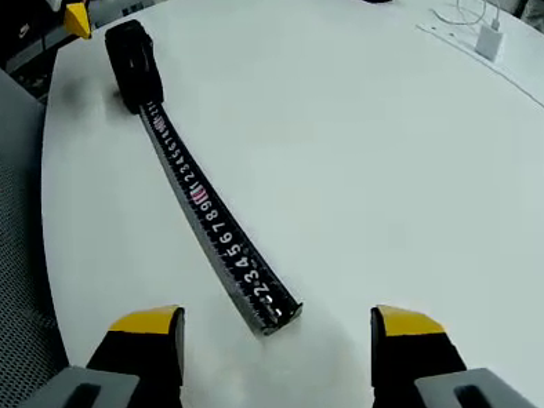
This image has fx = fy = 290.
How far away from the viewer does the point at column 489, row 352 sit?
0.128 meters.
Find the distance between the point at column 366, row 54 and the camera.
0.317 meters.
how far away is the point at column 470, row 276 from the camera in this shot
0.159 meters.
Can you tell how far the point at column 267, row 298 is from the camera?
0.151 meters.
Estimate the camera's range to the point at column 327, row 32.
0.359 meters.
